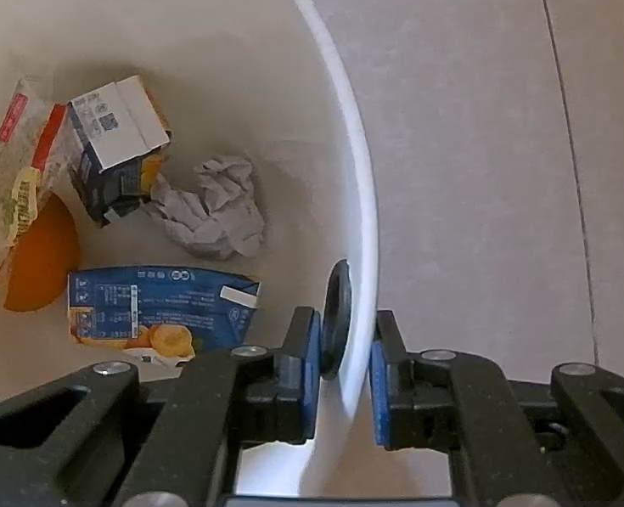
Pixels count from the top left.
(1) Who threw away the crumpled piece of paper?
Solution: Can't tell from the photo
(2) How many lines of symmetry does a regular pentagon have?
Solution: A regular pentagon has five lines of symmetry.
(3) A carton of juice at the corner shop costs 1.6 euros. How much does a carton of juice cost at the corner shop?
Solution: 1.6 euros
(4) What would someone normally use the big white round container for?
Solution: Holding rubbish
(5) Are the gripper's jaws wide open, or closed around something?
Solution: Closed around the white rim
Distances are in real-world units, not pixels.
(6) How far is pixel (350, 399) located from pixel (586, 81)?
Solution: Roughly 36.8 centimeters in a straight line.
